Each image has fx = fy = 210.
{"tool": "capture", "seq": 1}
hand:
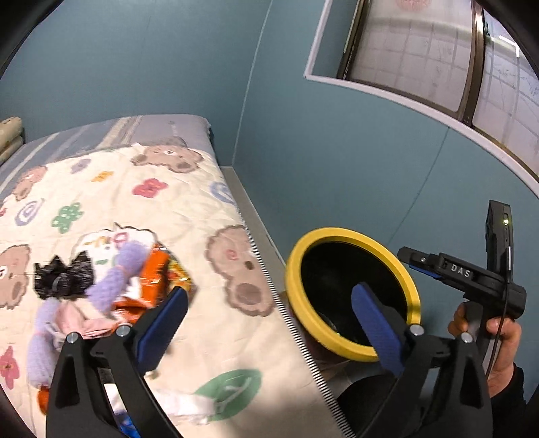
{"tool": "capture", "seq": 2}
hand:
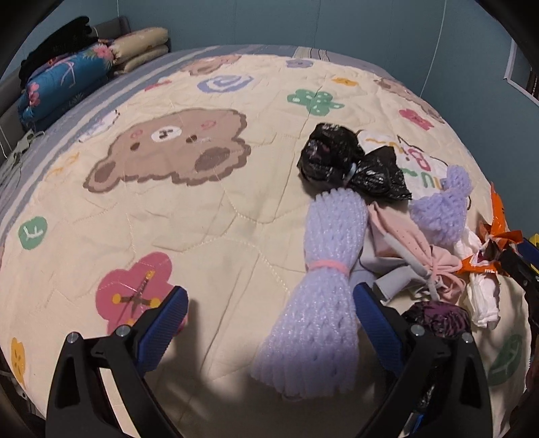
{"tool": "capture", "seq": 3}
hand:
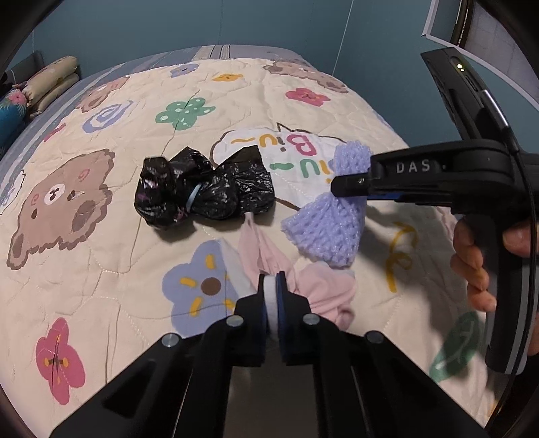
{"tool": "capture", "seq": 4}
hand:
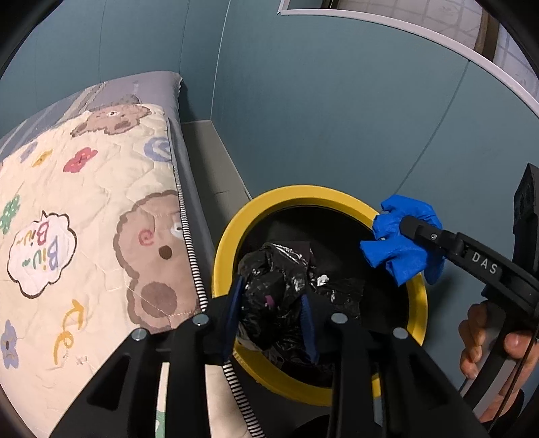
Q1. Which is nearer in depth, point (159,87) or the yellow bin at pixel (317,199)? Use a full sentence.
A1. From the camera's viewpoint, the closer of point (159,87) and the yellow bin at pixel (317,199) is the yellow bin at pixel (317,199).

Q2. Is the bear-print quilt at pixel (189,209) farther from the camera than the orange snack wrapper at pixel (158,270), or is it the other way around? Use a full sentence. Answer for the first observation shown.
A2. Of the bear-print quilt at pixel (189,209) and the orange snack wrapper at pixel (158,270), the one sitting further away is the bear-print quilt.

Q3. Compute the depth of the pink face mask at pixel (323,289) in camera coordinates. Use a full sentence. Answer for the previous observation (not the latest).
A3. Seen from the camera, the pink face mask at pixel (323,289) lies at a depth of 5.4 inches.

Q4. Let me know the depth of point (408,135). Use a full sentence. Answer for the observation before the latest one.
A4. The distance from the camera to point (408,135) is 26.5 inches.

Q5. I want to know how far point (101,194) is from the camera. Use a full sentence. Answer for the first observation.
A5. Point (101,194) has a depth from the camera of 14.7 inches.

